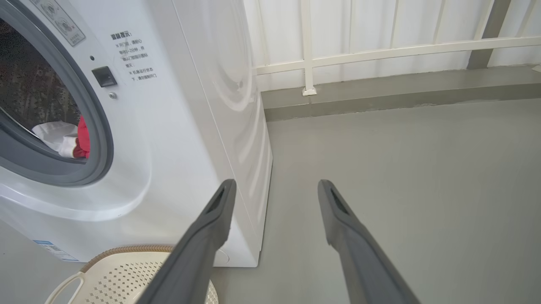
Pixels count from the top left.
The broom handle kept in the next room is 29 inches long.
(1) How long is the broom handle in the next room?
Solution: 29 inches
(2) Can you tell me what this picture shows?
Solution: A two-fingered gripper is held over a gray floor near a white front-loading machine with its round door opening showing some fabric, a light-colored basket, and a pale railing along the wall.
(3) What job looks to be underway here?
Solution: It looks like laundry is being loaded into or taken out of the machine.
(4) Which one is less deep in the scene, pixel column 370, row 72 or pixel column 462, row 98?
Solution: pixel column 462, row 98
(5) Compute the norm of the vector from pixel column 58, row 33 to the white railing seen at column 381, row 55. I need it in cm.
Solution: 107.0
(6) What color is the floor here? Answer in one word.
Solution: Gray
